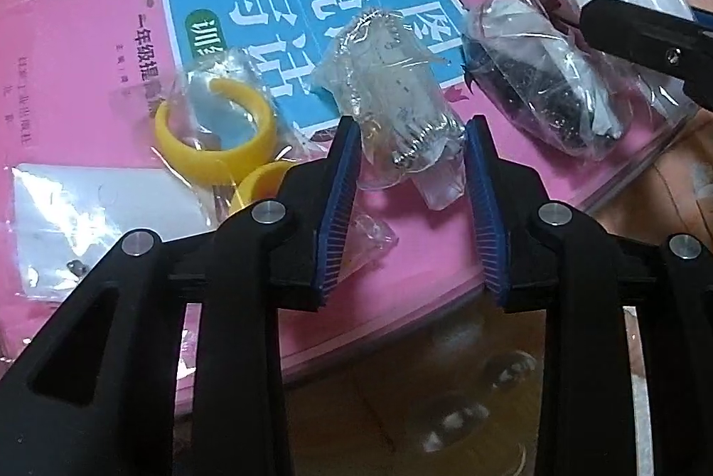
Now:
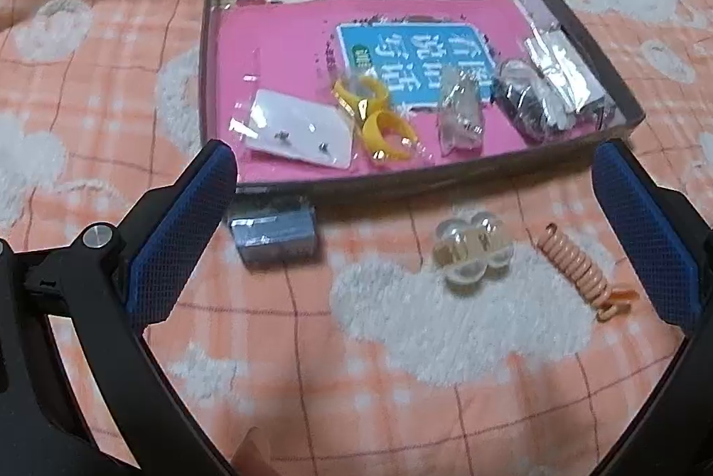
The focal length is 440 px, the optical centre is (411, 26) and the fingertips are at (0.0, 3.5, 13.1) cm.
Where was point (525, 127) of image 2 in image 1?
[544, 132]
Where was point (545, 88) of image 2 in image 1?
[575, 55]
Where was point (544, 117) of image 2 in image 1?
[585, 118]
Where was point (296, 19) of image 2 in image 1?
out of view
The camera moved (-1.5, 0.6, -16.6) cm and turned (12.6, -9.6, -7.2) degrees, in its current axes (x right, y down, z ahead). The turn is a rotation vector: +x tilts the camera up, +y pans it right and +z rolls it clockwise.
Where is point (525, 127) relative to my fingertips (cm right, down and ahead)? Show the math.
Match in image 1: (544, 132)
Lens distortion: small
Without the rotation = (544, 132) rotated by (-12.6, 9.6, 7.2) degrees = (623, 278)
Parallax in y = 278 - 127 = 151 px
Pixels from centre = 278 - 26 = 252 px
Depth = (focal length · move down - pixels from centre · move ahead) / parallax = (440 · 0.6 - 252 · (-16.6)) / 151 = (264 - (-4183.2)) / 151 = 4447.2 / 151 = 29.5 cm
Right of the camera ≈ 8.0 cm
Down from the camera ≈ 7.1 cm
Offset = (right, down, depth) - fingertips = (8.0, 7.1, 29.5) - (0.0, 3.5, 13.1) = (8.0, 3.6, 16.4) cm
Between the fingers? no
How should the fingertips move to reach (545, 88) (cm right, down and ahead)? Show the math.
Match in image 1: (575, 55)
Lens distortion: small
Without the rotation = (575, 55) rotated by (-12.6, 9.6, 7.2) degrees = (664, 191)
Parallax in x = 664 - 545 = 119 px
Pixels from centre = 664 - 411 = 253 px
Depth = (focal length · move right - pixels from centre · move ahead) / parallax = (440 · (-1.5) - 253 · (-16.6)) / 119 = (-660 - (-4199.8)) / 119 = 3539.8 / 119 = 29.7 cm
Right of the camera ≈ 9.4 cm
Down from the camera ≈ 4.4 cm
Offset = (right, down, depth) - fingertips = (9.4, 4.4, 29.7) - (0.0, 3.5, 13.1) = (9.4, 0.9, 16.6) cm
Between the fingers? no
